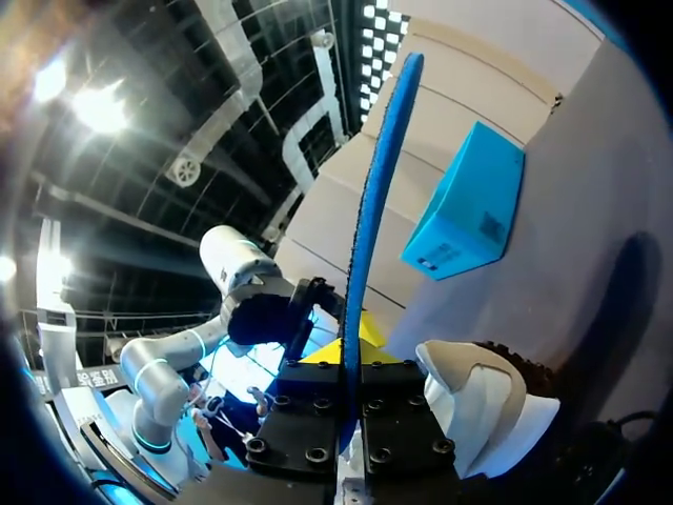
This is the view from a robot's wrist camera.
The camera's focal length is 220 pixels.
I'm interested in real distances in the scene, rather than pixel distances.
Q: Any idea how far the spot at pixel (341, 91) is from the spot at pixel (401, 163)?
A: 4.74 m
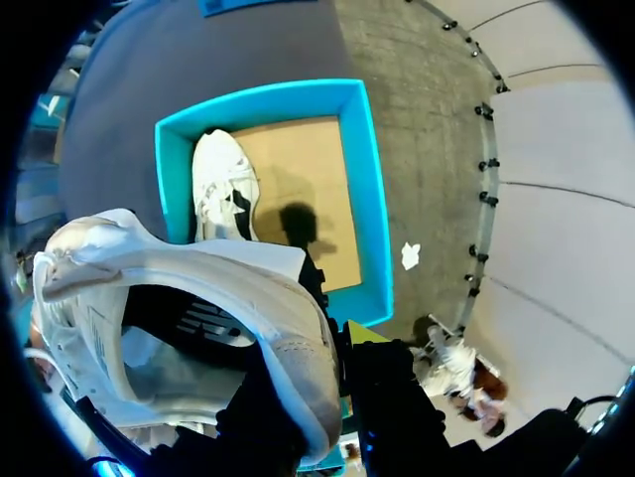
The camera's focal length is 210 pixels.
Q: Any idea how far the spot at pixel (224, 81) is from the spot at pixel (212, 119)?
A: 0.15 m
